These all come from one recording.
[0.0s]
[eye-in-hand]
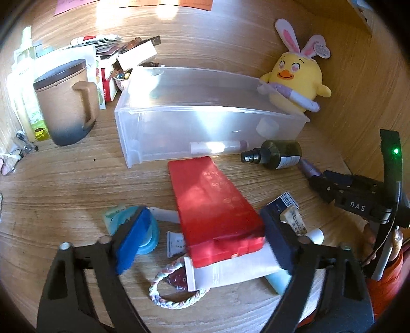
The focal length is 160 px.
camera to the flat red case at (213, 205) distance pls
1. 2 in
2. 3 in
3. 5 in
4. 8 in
3.
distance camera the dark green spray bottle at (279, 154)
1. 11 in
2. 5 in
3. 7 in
3.
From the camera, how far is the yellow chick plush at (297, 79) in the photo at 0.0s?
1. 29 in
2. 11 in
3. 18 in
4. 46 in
2.
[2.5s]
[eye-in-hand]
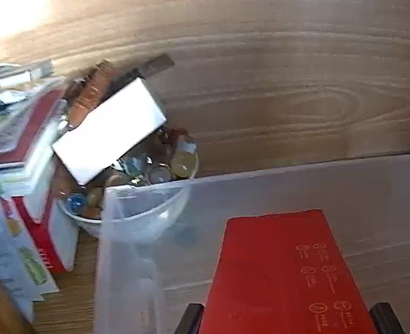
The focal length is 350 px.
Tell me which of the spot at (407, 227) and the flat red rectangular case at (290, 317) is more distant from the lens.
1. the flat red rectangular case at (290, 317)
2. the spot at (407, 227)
2.
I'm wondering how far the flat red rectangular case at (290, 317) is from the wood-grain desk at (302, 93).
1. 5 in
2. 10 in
2.
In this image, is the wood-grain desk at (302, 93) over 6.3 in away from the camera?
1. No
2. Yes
2.
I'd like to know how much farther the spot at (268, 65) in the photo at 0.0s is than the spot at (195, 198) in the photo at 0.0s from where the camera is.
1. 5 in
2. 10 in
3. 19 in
2.
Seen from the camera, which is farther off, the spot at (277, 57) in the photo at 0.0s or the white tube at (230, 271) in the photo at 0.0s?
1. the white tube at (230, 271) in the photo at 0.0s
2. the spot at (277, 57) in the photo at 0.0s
2.
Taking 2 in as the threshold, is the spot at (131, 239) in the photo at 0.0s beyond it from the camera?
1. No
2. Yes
2.
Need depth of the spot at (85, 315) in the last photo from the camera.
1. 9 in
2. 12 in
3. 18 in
1.
